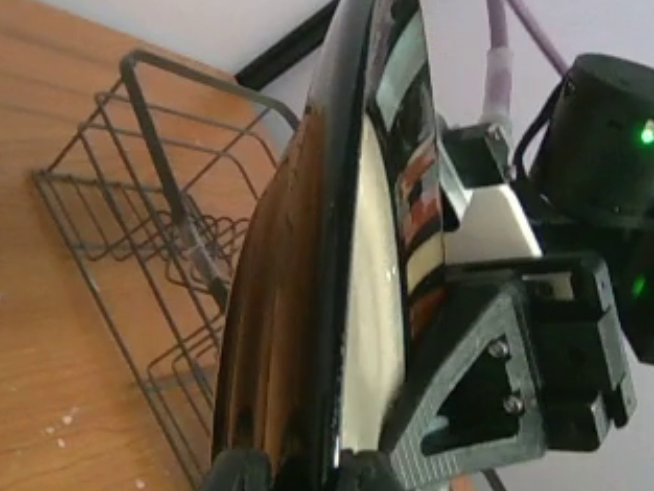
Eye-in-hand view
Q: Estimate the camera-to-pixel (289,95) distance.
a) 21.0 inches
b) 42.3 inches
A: b
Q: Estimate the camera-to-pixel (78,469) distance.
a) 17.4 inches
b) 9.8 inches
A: a
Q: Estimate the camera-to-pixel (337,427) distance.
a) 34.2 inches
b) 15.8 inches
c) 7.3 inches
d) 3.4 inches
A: d
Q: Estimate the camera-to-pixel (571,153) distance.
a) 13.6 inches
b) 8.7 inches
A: a
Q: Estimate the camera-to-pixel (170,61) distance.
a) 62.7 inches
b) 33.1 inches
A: b
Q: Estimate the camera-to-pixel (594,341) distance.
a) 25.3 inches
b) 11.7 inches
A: b
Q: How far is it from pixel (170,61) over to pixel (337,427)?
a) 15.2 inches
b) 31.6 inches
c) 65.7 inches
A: b
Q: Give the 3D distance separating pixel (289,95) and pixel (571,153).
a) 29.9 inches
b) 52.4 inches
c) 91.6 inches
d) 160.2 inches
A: a
